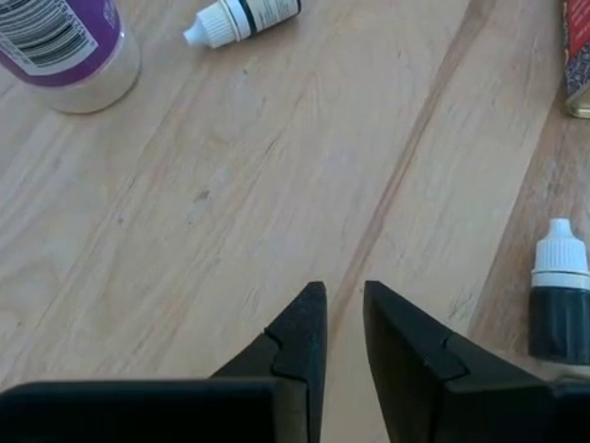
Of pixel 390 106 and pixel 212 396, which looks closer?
pixel 212 396

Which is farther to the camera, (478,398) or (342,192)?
(342,192)

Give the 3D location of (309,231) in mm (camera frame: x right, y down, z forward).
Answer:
(5, 4, 151)

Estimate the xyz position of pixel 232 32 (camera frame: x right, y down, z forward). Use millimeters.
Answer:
(-25, -76, 160)

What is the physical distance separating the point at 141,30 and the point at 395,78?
0.11 meters

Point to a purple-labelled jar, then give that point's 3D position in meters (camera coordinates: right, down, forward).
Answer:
(43, 44), at (-0.080, -0.056, 0.127)

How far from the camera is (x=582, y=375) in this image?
135 mm

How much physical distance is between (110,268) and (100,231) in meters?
0.01

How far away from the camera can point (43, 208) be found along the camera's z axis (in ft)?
0.52

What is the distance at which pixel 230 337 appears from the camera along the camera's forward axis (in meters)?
0.14

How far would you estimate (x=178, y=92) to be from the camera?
0.17 metres

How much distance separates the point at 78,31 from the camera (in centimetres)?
13.1

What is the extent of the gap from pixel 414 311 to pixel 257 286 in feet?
0.24

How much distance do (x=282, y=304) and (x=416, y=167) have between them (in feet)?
0.24

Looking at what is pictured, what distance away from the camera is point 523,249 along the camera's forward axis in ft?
0.48

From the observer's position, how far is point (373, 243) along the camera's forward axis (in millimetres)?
149

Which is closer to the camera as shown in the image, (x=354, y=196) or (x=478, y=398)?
(x=478, y=398)

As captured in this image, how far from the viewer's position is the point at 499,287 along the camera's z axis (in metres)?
0.14
